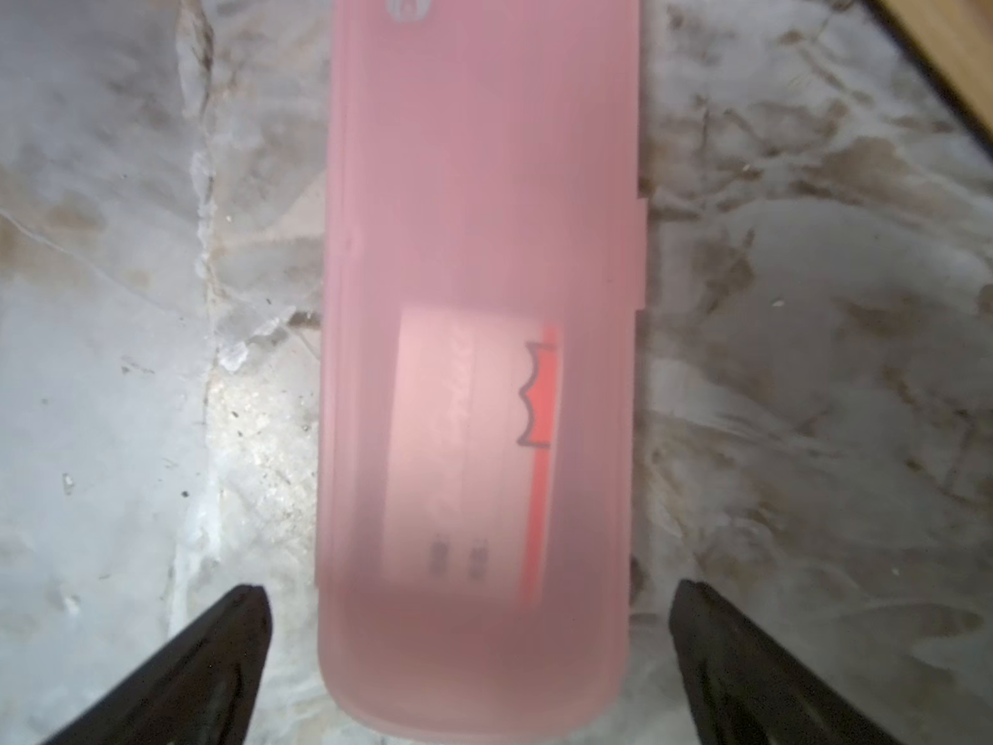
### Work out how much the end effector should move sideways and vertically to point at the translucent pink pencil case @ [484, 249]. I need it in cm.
0.2 cm to the right; 6.1 cm up

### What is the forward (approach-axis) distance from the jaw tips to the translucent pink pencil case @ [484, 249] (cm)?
5.4 cm

